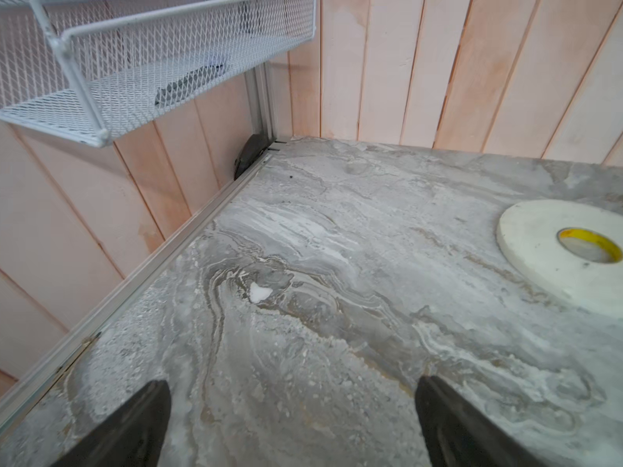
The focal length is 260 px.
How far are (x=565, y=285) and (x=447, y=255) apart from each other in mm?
79

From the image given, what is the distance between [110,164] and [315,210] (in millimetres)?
223

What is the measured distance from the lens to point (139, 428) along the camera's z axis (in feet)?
0.240

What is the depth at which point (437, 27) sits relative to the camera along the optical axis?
0.335m

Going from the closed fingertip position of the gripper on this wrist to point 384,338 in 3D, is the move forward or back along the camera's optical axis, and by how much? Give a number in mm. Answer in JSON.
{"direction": "forward", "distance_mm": 98}

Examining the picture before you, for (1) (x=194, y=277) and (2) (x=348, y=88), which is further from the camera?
(2) (x=348, y=88)

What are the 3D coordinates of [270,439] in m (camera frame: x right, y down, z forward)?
(-0.024, 0.112, 0.149)

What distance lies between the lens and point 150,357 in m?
0.184

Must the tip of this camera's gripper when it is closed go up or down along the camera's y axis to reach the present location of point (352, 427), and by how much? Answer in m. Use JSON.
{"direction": "down", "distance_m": 0.054}

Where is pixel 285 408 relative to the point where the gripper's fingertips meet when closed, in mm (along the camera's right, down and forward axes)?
(-10, 50, 66)

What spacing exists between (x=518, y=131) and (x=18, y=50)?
0.514 meters

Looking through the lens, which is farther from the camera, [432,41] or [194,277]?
[432,41]

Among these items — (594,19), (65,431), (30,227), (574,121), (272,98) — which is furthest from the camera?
(272,98)

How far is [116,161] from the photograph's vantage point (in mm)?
267

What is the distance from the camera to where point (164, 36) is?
0.517ft

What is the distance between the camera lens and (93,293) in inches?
10.63

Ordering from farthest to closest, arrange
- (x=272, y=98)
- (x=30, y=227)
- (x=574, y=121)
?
1. (x=272, y=98)
2. (x=574, y=121)
3. (x=30, y=227)

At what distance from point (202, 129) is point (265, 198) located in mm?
145

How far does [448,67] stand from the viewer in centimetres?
35.3

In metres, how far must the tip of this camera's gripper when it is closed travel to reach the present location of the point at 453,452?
0.051

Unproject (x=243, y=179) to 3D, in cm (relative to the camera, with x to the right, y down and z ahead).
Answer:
(-9.8, -7.1, 36.9)

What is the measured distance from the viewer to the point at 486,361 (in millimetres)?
180

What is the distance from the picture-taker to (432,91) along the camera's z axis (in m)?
0.372

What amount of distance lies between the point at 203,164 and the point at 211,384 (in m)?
0.303

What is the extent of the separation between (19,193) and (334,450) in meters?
0.295

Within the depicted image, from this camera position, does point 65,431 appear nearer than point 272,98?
Yes

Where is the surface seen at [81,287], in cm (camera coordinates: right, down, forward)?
(-24.2, 5.3, 25.7)
